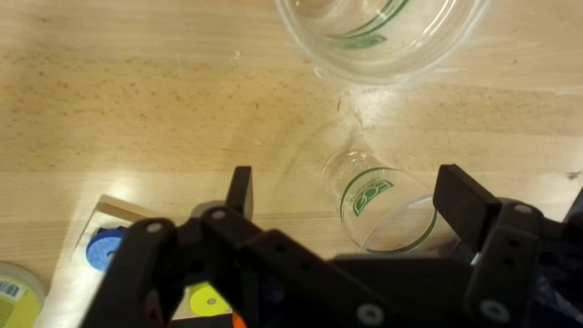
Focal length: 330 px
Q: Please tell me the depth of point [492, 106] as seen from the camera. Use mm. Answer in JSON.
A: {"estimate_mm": 332}
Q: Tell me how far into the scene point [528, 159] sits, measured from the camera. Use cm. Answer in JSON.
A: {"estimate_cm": 37.3}
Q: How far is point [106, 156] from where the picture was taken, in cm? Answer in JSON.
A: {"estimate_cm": 26.3}
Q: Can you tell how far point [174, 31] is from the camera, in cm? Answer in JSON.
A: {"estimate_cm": 23.9}
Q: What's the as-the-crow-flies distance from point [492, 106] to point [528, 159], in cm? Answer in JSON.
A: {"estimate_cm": 9.2}
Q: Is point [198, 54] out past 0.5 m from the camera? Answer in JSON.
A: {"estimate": false}
